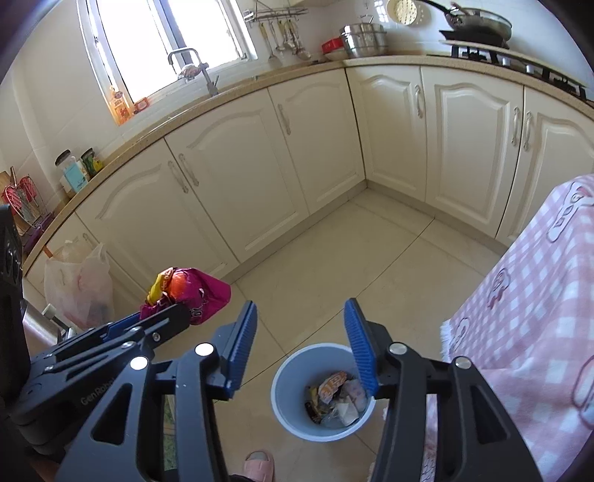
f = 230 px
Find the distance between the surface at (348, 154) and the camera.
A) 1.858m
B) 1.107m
B) 1.107m
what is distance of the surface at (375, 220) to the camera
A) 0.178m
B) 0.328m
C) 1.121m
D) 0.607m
C) 1.121m
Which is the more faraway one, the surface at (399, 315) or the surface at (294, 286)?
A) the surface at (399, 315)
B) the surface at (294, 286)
B) the surface at (294, 286)
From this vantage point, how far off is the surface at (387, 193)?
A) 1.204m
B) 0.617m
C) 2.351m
A) 1.204m
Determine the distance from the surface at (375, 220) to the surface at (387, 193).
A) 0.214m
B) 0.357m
A) 0.214m
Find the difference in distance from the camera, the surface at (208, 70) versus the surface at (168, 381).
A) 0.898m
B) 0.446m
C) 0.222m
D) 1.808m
A) 0.898m
